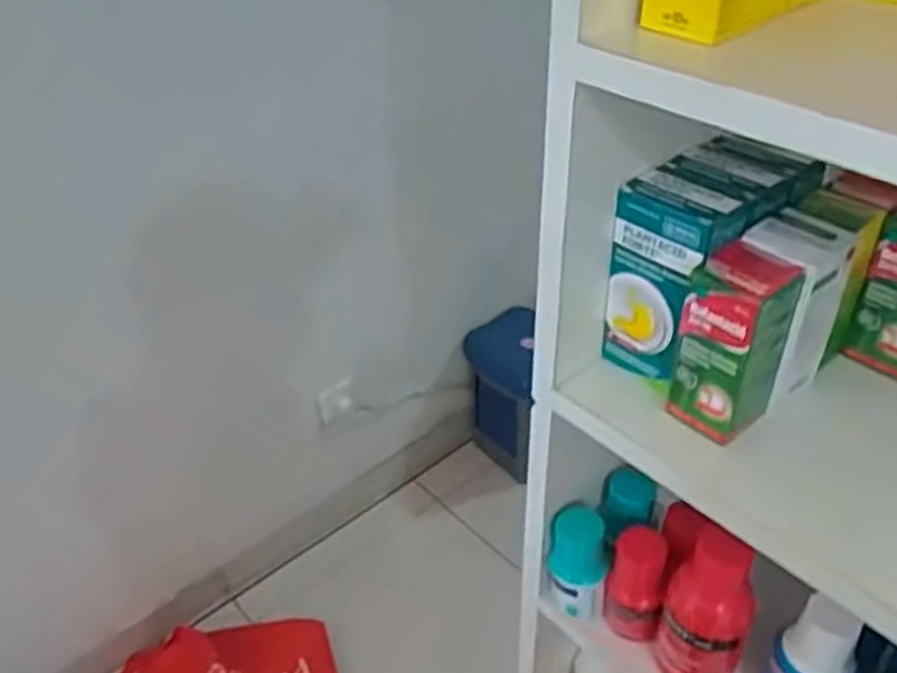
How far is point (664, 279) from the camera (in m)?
0.47
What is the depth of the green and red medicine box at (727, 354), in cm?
46.4
